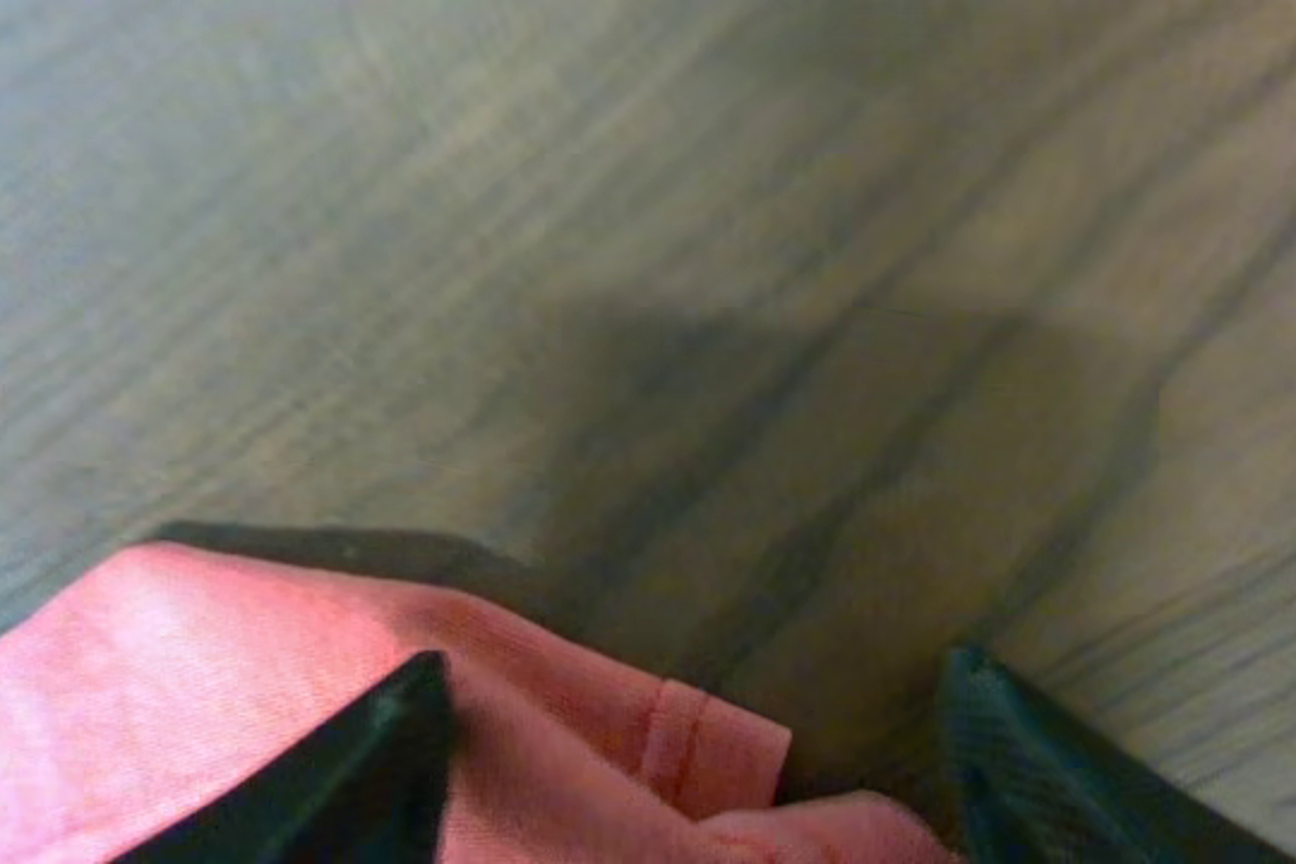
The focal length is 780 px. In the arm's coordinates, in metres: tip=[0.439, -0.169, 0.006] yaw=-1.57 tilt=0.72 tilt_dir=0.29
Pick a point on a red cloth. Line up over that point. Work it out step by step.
Red cloth: at (183, 663)
Going straight down, the gripper lands at: (713, 705)
Error right in the image ≈ -0.079 m
Error up in the image ≈ 0.004 m
Image right, in the arm's axes = (cos(yaw), sin(yaw)) = (cos(-1.57), sin(-1.57)) = (0.001, -1.000)
Image up, in the arm's axes = (-sin(yaw), cos(yaw)) = (1.000, 0.001)
Move = error right · image right + error up · image up = -0.079 · (0.001, -1.000) + 0.004 · (1.000, 0.001) = (0.004, 0.079) m
Goal = tip + move = (0.439, -0.169) + (0.004, 0.079) = (0.443, -0.090) m
Distance to move = √(0.004² + 0.079²) = 0.079 m
Already lined up (within 0.02 m)? 0.079 ≥ 0.02, so no
